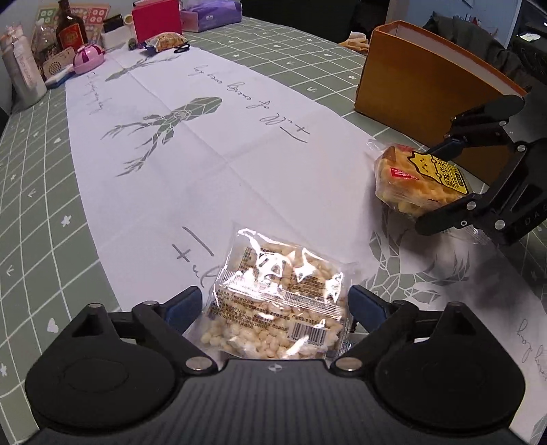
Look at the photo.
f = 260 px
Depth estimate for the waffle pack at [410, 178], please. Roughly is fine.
0.16m.
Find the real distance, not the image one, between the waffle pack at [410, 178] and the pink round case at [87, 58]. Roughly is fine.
0.70m.
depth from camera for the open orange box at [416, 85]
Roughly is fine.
0.22m.
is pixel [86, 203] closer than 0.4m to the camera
Yes.
